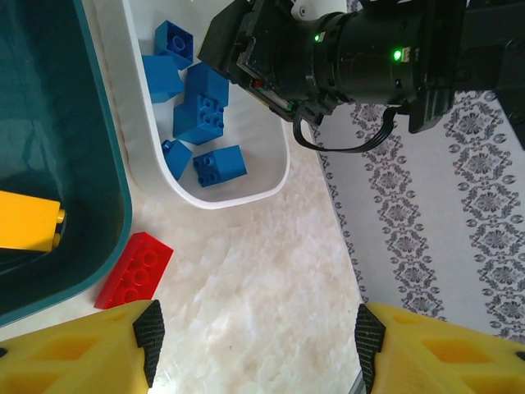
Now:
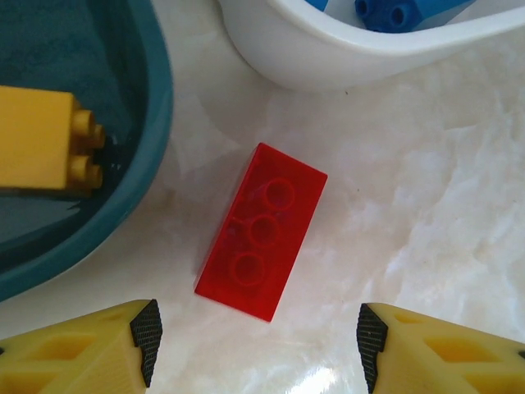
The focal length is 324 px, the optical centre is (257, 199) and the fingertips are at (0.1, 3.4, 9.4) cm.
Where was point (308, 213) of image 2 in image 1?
[162, 269]
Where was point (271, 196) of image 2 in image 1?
[145, 259]
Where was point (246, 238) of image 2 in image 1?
[131, 280]
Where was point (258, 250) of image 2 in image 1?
[136, 287]
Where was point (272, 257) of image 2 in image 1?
[143, 291]
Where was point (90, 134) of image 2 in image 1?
[62, 221]
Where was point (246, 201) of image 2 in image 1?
[134, 261]
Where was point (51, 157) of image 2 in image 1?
[44, 235]
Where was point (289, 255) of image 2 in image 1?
[151, 290]
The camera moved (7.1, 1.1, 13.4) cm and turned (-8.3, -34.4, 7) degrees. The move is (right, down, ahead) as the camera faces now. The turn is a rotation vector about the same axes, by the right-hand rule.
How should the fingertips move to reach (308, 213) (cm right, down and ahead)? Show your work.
In image 1: (162, 269)
Lens distortion: small
With the camera's turn undone = (162, 269) rotated by (8.3, 34.4, -7) degrees = (369, 219)
Shift in x = 369 - 308 = 61 px
Pixels from centre = 369 - 257 = 112 px
Depth = (focal length * move right - pixels from centre * move ahead) / shift = (324 * 7.1 - 112 * 13.4) / 61 = (2300.4 - 1500.8) / 61 = 799.6 / 61 = 13.1 cm
Right of the camera = (x - centre x) * depth / focal length = (308 - 257) * 13.1 / 324 = 2.1 cm
Down from the camera = (y - centre y) * depth / focal length = (213 - 199) * 13.1 / 324 = 0.6 cm
From the fingertips = (right, down, depth) - fingertips = (2.1, 0.6, 13.1) - (0.1, 3.4, 9.4) = (2.0, -2.8, 3.7) cm
Would the fingertips close on that exact spot? no
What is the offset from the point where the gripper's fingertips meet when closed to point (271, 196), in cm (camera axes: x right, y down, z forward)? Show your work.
In image 1: (145, 259)
Lens distortion: small
With the camera's turn undone = (145, 259) rotated by (8.3, 34.4, -7) degrees = (351, 210)
Shift in x = 351 - 271 = 80 px
Pixels from centre = 351 - 257 = 94 px
Depth = (focal length * move right - pixels from centre * move ahead) / shift = (324 * 7.1 - 94 * 13.4) / 80 = (2300.4 - 1259.6) / 80 = 1040.8 / 80 = 13.0 cm
Right of the camera = (x - centre x) * depth / focal length = (271 - 257) * 13.0 / 324 = 0.6 cm
Down from the camera = (y - centre y) * depth / focal length = (196 - 199) * 13.0 / 324 = -0.1 cm
From the fingertips = (right, down, depth) - fingertips = (0.6, -0.1, 13.0) - (0.1, 3.4, 9.4) = (0.5, -3.5, 3.6) cm
Would the fingertips close on that exact spot? no
